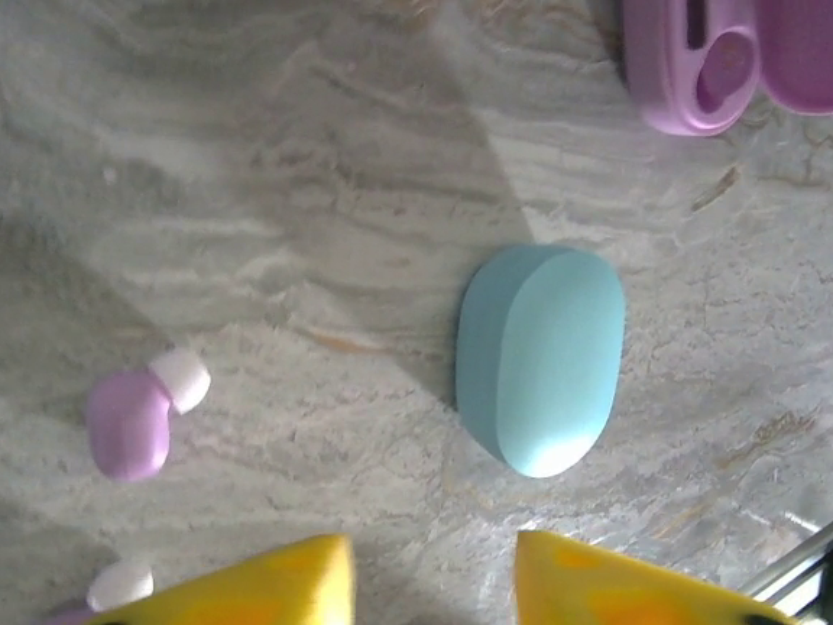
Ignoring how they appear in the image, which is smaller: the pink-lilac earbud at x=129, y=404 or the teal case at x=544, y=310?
the pink-lilac earbud
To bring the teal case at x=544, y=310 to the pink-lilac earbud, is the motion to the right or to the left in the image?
left
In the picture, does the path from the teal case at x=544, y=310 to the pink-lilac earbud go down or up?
down
